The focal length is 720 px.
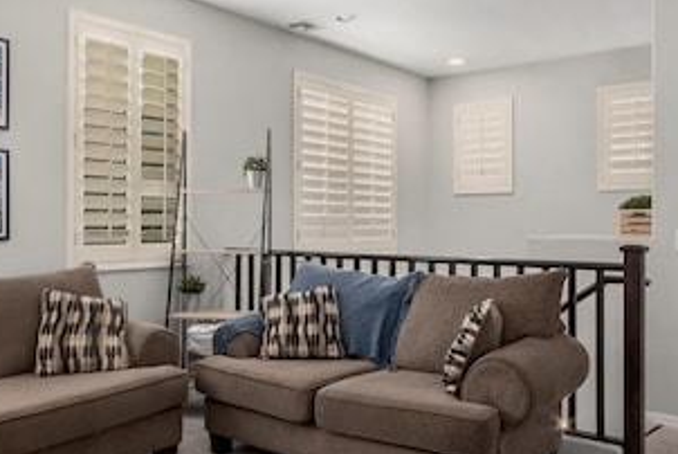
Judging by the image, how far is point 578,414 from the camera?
170 inches

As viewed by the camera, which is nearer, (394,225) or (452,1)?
(452,1)

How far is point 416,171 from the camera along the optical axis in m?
7.38

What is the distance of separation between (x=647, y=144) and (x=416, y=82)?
2.28 m

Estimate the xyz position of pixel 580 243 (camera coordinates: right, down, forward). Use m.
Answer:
(1.49, 0.10, 4.59)

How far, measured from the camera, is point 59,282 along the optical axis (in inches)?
142

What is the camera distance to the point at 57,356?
3287mm

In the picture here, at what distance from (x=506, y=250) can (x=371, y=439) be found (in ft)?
14.8

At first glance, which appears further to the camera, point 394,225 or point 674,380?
point 394,225

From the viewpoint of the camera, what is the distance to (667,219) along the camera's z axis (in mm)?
4452

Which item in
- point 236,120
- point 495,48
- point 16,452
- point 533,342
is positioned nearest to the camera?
point 16,452

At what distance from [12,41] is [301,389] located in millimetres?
2494

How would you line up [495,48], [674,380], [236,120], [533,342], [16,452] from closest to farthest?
[16,452]
[533,342]
[674,380]
[236,120]
[495,48]

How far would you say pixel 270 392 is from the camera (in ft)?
10.6

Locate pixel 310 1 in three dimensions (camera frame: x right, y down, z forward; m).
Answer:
(-0.21, -1.58, 4.99)

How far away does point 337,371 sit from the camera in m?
3.35

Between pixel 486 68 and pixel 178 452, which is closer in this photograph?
pixel 178 452

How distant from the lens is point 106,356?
11.0 ft

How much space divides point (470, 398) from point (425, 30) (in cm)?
372

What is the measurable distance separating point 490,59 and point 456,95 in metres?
0.71

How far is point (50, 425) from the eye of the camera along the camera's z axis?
2759 millimetres

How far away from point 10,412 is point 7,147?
1.74 metres

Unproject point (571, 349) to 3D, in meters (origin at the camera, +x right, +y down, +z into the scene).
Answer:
(1.03, 0.55, 3.31)
